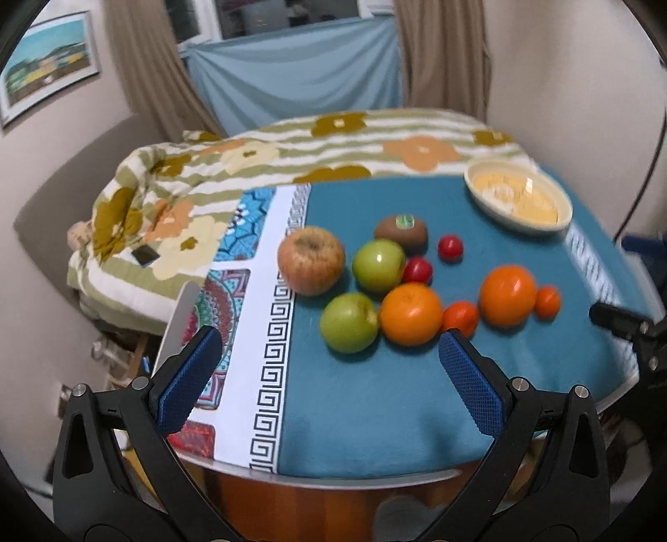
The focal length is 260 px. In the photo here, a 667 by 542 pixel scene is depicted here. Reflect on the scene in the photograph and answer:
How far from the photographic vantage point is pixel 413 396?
189mm

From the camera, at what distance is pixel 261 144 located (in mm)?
1060

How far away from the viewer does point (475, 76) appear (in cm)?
106.6

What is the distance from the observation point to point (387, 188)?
406 millimetres

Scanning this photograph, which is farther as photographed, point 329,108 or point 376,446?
point 329,108

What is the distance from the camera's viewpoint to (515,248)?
27.8cm

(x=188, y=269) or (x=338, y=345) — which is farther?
(x=188, y=269)

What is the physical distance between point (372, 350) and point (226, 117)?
170.2 cm

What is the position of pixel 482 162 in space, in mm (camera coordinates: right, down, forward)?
(268, -165, 380)

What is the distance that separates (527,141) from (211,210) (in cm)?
143.0

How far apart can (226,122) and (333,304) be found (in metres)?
1.678

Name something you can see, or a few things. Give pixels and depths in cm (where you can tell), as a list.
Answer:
- dark phone (146, 254): 67.7 cm
- red-yellow apple (310, 260): 23.8 cm
- kiwi (401, 233): 28.1 cm
- small round table (333, 477)

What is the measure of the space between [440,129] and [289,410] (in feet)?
3.796

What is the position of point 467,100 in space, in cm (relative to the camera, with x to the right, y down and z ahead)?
(84.3, -96.1, 121.8)

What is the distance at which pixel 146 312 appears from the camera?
554 mm

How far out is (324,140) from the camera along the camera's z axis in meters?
1.020

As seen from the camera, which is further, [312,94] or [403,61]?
[312,94]

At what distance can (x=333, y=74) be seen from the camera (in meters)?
1.277
